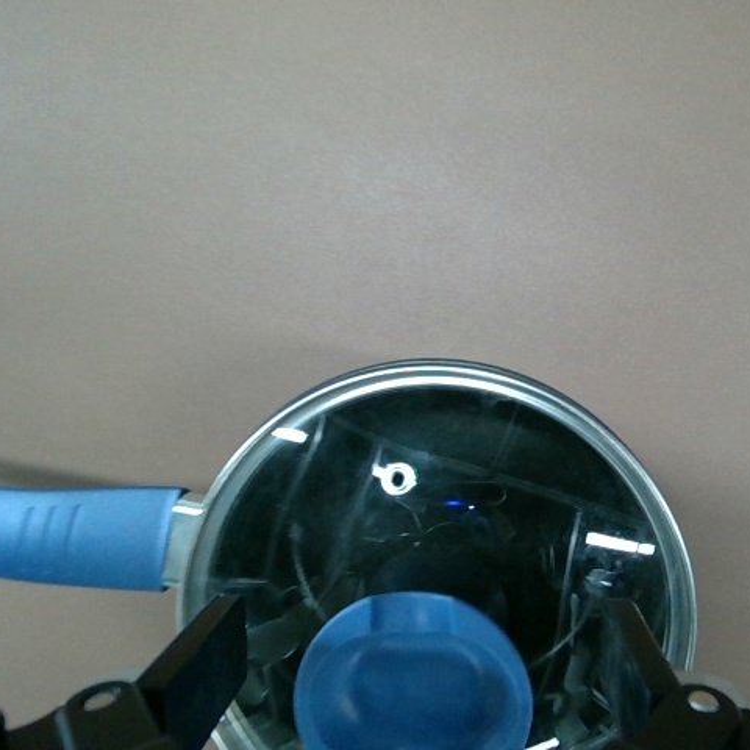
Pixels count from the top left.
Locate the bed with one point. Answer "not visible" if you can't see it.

not visible

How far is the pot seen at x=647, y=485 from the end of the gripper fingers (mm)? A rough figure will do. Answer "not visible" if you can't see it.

80 mm

